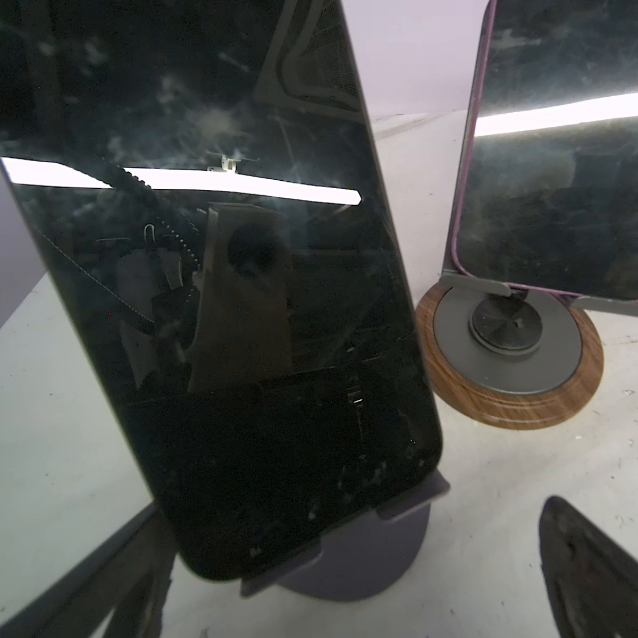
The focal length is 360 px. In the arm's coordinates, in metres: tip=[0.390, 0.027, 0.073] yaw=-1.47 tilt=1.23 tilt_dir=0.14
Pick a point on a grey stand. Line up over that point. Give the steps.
Grey stand: at (361, 556)
Going straight down, the gripper lands at: (358, 521)
Offset right in the picture ~ -0.005 m
Offset up in the picture ~ 0.004 m
Picture right, in the arm's axes = (cos(yaw), sin(yaw)) = (cos(-1.47), sin(-1.47)) = (0.101, -0.995)
Picture up, in the arm's axes = (-sin(yaw), cos(yaw)) = (0.995, 0.101)
Move = offset right * picture right + offset up * picture up = -0.005 * (0.101, -0.995) + 0.004 * (0.995, 0.101) = (0.003, 0.005) m
Target = tip + move = (0.390, 0.027) + (0.003, 0.005) = (0.393, 0.032) m
Length of the move = sqrt(0.003**2 + 0.005**2) = 0.006 m
Lined up to begin with (within 0.02 m)? 0.006 < 0.02, so yes
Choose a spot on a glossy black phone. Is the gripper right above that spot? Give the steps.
Glossy black phone: at (174, 120)
Going straight down, the gripper lands at: (358, 521)
Offset right in the picture ~ -0.030 m
Offset up in the picture ~ 0.046 m
Picture right, in the arm's axes = (cos(yaw), sin(yaw)) = (cos(-1.47), sin(-1.47)) = (0.101, -0.995)
Picture up, in the arm's axes = (-sin(yaw), cos(yaw)) = (0.995, 0.101)
Move = offset right * picture right + offset up * picture up = -0.030 * (0.101, -0.995) + 0.046 * (0.995, 0.101) = (0.043, 0.034) m
Target = tip + move = (0.390, 0.027) + (0.043, 0.034) = (0.433, 0.061) m
Length of the move = sqrt(0.043**2 + 0.034**2) = 0.055 m
Lined up (within 0.02 m)? 0.055 >= 0.02, so no
